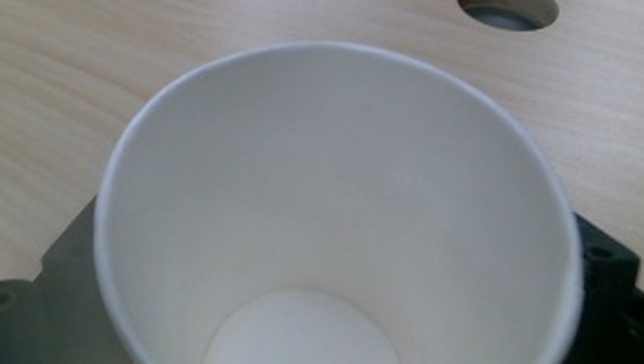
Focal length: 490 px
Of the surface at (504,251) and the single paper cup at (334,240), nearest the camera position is the surface at (504,251).
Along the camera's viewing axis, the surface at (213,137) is 0.09 m out.
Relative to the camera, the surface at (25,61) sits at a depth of 0.21 m.
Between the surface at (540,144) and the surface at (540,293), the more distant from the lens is the surface at (540,144).
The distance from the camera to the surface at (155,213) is 0.08 m.
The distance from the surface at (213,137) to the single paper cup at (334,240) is 0.04 m.
